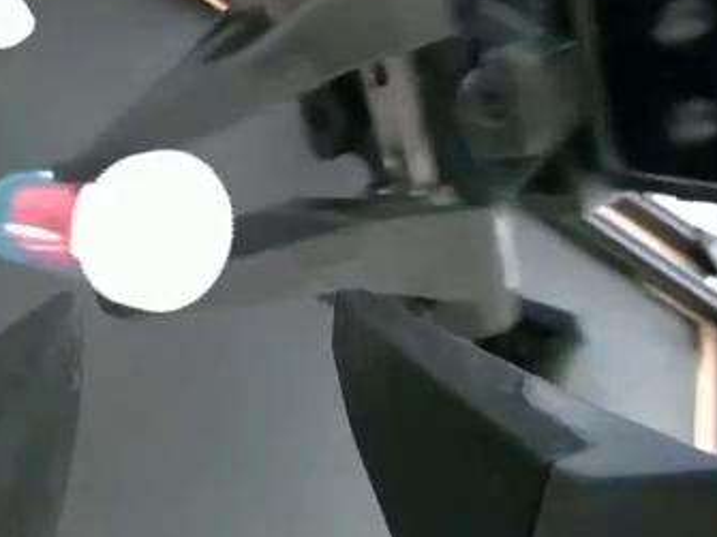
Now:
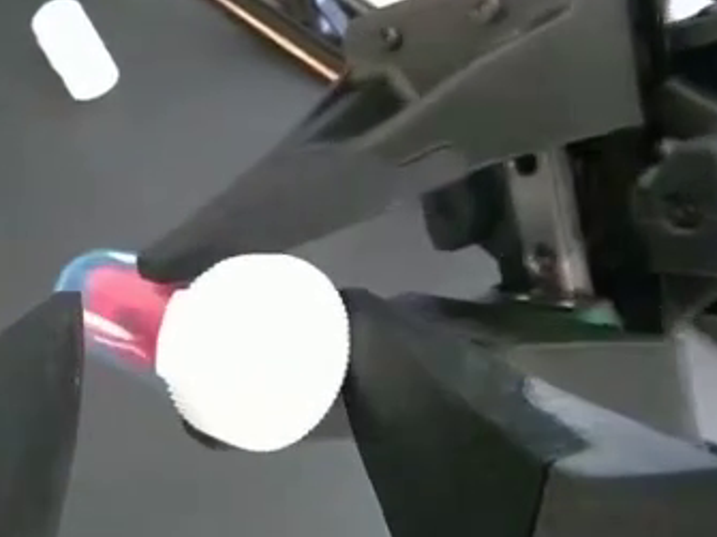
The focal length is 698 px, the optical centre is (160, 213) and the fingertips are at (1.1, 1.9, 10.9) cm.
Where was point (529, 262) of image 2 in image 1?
[386, 161]
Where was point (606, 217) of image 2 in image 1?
[442, 116]
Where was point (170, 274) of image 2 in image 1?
[80, 175]
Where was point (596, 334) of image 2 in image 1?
[434, 211]
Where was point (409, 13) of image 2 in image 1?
out of view
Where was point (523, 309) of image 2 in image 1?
[385, 200]
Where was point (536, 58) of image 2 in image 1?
out of view
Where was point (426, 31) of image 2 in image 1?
out of view
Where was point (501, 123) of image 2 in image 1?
[349, 39]
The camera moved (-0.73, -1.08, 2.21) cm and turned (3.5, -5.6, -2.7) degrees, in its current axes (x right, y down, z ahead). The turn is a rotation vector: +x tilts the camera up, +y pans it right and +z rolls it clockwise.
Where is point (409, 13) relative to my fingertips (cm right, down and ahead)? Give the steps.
In image 1: out of view, so can't triangulate
Depth ≈ 12.9 cm
Right of the camera = (x - centre x) × depth / focal length = (409 - 160) × 12.9 / 698 = 4.6 cm
Down from the camera = (y - centre y) × depth / focal length = (13 - 213) × 12.9 / 698 = -3.7 cm
Offset = (right, down, depth) - fingertips = (4.6, -3.7, 12.9) - (1.1, 1.9, 10.9) = (3.5, -5.6, 2.0) cm
Would closing now pinch that exact spot? no
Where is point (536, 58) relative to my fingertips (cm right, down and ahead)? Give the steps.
In image 1: out of view, so can't triangulate
Depth ≈ 10.4 cm
Right of the camera = (x - centre x) × depth / focal length = (536 - 160) × 10.4 / 698 = 5.6 cm
Down from the camera = (y - centre y) × depth / focal length = (58 - 213) × 10.4 / 698 = -2.3 cm
Offset = (right, down, depth) - fingertips = (5.6, -2.3, 10.4) - (1.1, 1.9, 10.9) = (4.5, -4.2, -0.5) cm
Would closing now pinch that exact spot? no
